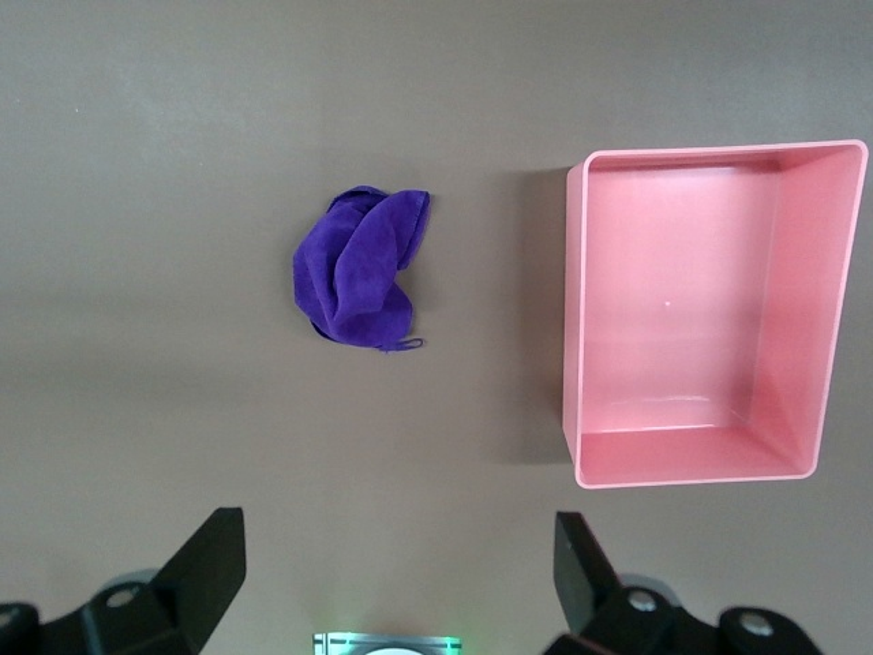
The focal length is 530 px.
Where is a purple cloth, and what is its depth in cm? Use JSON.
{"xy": [368, 235], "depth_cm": 50.1}
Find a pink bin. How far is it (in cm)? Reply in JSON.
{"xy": [707, 253], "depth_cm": 55.9}
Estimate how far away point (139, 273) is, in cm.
56.7
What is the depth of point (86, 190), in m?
0.543
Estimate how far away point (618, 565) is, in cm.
66.5
